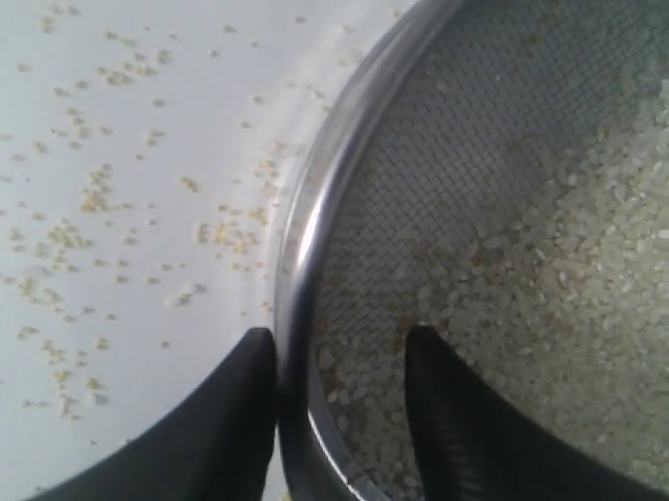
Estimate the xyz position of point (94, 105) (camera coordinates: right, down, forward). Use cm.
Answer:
(-5.6, -2.8, 12.1)

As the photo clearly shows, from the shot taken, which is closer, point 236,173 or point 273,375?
point 273,375

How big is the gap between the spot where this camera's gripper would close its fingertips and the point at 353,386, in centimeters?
2.9

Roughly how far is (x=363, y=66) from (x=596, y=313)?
106mm

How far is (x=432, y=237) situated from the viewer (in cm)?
14.4

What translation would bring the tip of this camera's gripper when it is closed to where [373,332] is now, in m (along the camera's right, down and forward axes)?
(0.010, -0.002, 0.024)

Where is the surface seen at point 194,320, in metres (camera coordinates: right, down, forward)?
(-0.037, 0.025, 0.138)

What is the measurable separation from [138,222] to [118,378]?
4.2cm

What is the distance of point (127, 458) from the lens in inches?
2.69

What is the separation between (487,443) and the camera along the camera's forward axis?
7.2 centimetres

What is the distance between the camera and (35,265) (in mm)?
125

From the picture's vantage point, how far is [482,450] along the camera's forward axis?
70 mm

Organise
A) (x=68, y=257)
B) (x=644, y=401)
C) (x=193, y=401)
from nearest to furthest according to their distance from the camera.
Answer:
1. (x=193, y=401)
2. (x=68, y=257)
3. (x=644, y=401)

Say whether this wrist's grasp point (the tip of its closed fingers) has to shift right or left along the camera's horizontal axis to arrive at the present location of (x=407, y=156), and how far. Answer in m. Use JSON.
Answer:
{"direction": "right", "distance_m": 0.018}

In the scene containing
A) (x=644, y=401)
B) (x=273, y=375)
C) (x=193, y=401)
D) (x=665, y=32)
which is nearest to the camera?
(x=193, y=401)

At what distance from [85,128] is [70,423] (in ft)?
0.25

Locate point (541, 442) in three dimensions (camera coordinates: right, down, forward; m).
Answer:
(0.029, 0.030, 0.073)

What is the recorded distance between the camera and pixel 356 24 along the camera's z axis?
13.2 cm

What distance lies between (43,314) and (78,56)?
6.2 centimetres

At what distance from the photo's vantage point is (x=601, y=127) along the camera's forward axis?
152mm

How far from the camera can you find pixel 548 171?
0.491ft

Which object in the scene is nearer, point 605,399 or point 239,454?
point 239,454

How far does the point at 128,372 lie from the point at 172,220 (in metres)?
0.04

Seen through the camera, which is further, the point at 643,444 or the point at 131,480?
the point at 643,444

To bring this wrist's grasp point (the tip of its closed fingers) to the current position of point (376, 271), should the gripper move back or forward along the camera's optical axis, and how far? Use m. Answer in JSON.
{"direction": "forward", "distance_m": 0.021}

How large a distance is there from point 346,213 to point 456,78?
0.151 ft

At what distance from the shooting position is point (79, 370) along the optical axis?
0.13 metres
